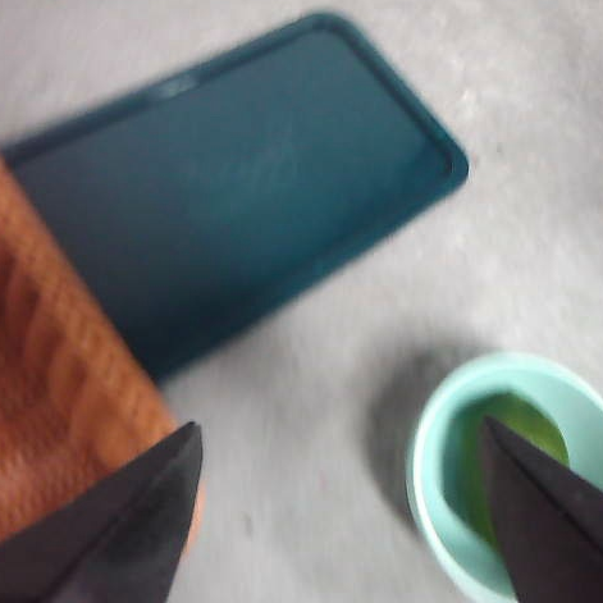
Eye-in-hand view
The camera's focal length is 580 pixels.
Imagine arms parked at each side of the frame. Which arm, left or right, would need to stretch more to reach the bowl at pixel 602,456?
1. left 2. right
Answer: 1
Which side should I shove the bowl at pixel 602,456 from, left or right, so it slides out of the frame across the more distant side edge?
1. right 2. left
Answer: 1
